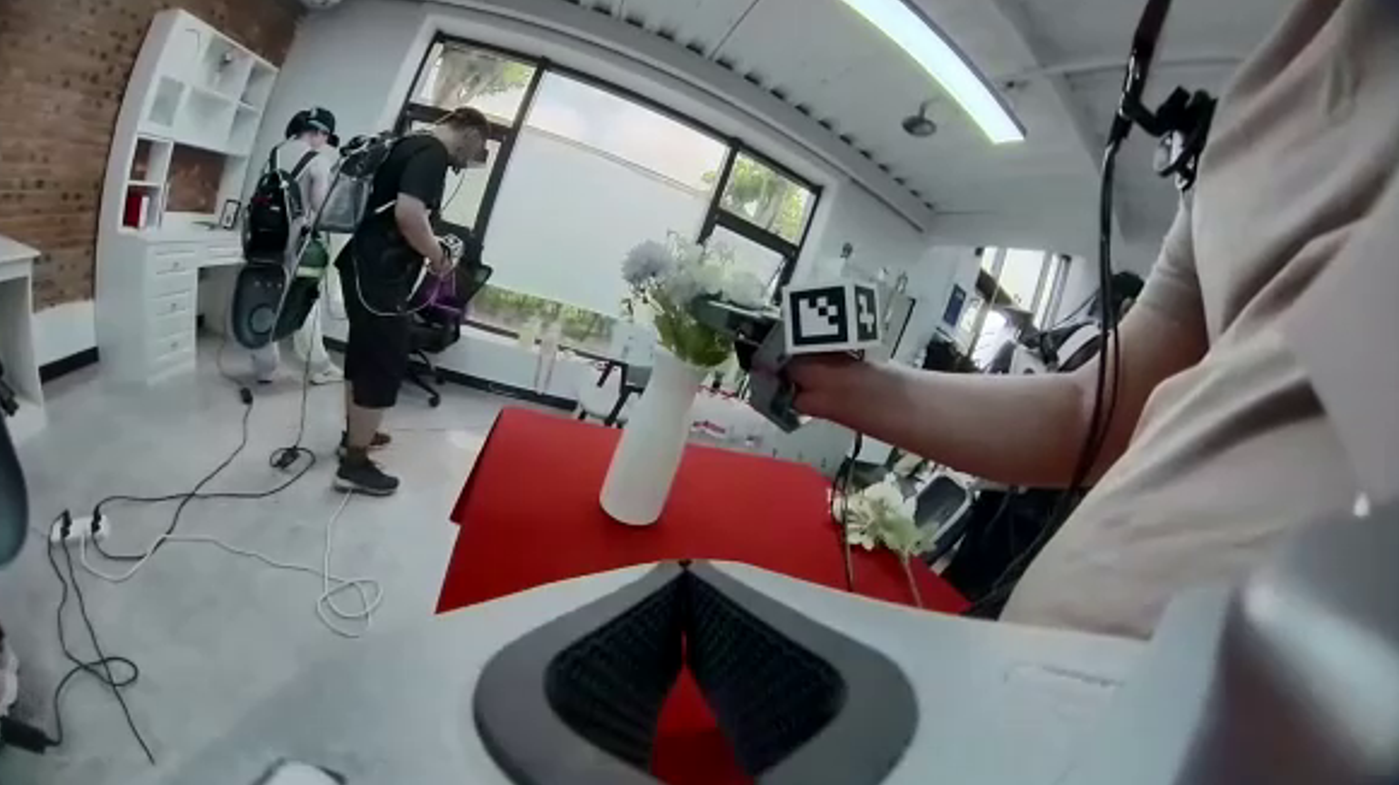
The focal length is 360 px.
From the lens, the vase is about 456 mm away.
Measured across, the vase comes to 77 mm.
